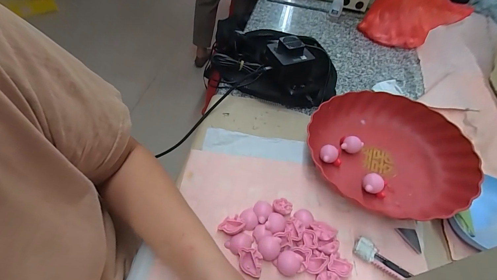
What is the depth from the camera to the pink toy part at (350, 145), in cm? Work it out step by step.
Opposite edges: (344, 139), (360, 149)
True span across the line of sight: about 3.4 cm
Span in the image = sqrt((360 - 344)^2 + (149 - 139)^2) = 19 px
Focal length: about 260 px
Distance = focal length * true span / span in the image = 260 * 3.4 / 19 = 46.5 cm
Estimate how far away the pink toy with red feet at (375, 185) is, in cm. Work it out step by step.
Opposite edges: (377, 173), (377, 196)
True span across the line of sight: about 3.5 cm
Span in the image = 196 - 173 = 23 px
Distance = focal length * true span / span in the image = 260 * 3.5 / 23 = 39.6 cm
